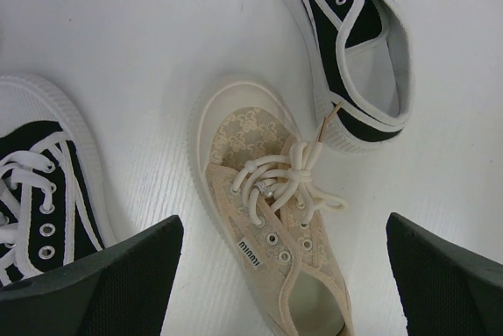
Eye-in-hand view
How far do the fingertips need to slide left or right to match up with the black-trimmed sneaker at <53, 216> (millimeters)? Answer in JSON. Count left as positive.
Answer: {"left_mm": 159}
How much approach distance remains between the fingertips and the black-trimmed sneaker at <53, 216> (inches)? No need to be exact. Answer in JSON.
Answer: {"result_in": 2}
